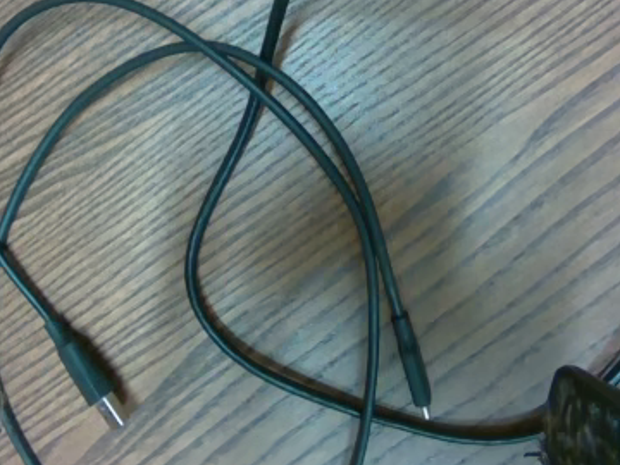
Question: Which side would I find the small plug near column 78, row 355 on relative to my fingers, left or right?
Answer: left

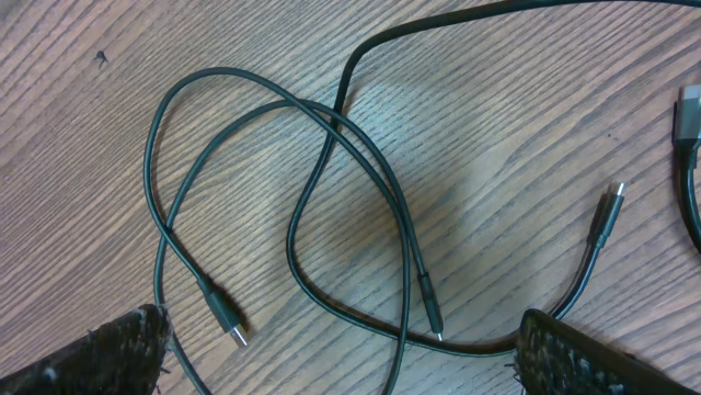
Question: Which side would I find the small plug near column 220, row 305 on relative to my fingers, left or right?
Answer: left

